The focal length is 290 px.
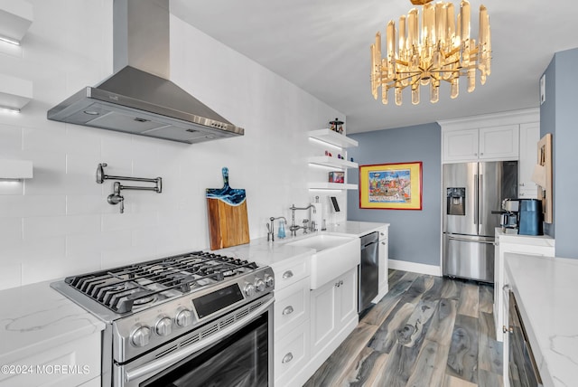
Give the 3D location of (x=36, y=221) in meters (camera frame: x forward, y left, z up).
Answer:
(1.35, 1.18, -0.13)

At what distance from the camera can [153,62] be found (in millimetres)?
1659

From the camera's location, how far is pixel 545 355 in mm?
745

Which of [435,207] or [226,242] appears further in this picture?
[435,207]

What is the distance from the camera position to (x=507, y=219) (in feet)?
9.96

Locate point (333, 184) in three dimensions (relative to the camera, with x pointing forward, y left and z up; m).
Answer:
(3.53, -0.55, 0.10)

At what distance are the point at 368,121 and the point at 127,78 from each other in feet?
13.3

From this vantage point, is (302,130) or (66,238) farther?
(302,130)

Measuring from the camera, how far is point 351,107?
3.96 metres

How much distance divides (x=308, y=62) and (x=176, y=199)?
66.5 inches

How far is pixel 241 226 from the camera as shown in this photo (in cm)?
231

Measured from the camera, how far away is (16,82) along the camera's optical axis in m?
1.14

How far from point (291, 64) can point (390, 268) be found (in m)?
4.10

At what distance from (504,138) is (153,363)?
5.03 meters

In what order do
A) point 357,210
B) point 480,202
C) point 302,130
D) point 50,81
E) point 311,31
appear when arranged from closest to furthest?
point 50,81
point 311,31
point 302,130
point 480,202
point 357,210

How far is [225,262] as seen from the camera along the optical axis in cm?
171

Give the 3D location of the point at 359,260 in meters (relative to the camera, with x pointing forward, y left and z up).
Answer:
(2.97, -0.73, -0.69)

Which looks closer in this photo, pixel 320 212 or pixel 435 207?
pixel 320 212

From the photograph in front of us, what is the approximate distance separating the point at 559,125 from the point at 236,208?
2823mm

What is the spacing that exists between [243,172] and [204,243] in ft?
2.25

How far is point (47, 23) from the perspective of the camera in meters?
1.39

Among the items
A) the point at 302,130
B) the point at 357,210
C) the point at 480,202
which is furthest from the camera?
the point at 357,210

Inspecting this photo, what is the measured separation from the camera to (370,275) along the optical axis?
332 cm
